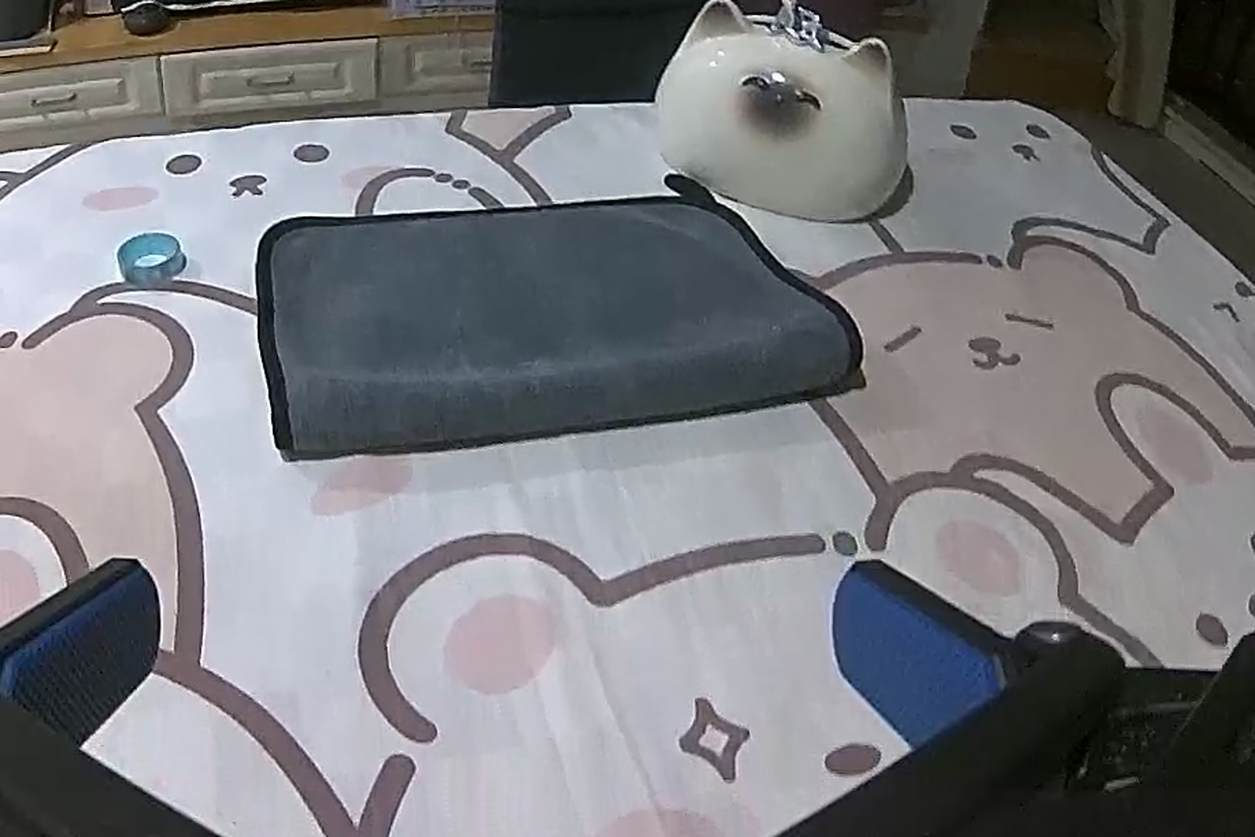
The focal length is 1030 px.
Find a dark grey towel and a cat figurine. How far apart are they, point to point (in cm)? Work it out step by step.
Dark grey towel: at (570, 317), depth ~ 55.1 cm
Cat figurine: at (776, 114), depth ~ 63.0 cm
Difference across the image ~ 19.2 cm
Depth difference = 63.0 - 55.1 = 7.9 cm
Total distance = sqrt(difference across the image**2 + depth difference**2) = sqrt(19.2**2 + 7.9**2) = 20.8 cm
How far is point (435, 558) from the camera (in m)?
0.43
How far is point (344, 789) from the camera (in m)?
0.34
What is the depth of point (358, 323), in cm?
53.2
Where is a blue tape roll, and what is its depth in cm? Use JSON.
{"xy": [152, 255], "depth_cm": 57.8}
